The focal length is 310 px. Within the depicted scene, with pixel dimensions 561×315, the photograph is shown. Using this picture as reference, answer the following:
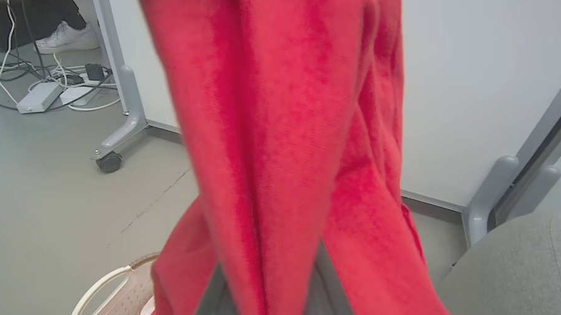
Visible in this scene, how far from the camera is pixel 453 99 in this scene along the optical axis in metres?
0.591

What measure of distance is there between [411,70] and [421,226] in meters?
0.405

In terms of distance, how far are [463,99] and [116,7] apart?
31.78 inches

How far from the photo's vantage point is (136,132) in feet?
2.985

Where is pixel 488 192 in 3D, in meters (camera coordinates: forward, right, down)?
(0.670, 0.465, 0.078)

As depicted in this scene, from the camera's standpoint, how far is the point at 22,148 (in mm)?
909

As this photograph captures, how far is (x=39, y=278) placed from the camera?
0.586m

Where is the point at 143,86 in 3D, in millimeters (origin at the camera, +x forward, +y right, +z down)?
(864, -389, -200)

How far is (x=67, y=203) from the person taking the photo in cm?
74.6

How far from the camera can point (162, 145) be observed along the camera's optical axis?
955 millimetres

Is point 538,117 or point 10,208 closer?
point 538,117

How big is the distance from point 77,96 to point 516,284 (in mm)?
1379

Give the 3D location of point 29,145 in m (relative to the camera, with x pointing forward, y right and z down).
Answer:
(0.920, -0.784, -0.040)

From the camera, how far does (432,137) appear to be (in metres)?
0.649

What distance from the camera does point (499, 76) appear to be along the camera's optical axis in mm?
542

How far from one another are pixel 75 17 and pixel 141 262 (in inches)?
60.71

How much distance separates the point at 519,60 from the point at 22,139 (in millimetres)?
1310

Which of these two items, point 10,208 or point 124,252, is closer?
point 124,252

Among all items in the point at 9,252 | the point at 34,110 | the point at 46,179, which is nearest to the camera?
the point at 9,252

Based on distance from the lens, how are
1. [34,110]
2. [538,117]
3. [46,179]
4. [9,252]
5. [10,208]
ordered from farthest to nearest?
[34,110], [46,179], [10,208], [9,252], [538,117]

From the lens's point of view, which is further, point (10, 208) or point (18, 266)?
point (10, 208)

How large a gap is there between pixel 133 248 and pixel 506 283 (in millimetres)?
672

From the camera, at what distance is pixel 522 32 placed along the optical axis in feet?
1.621
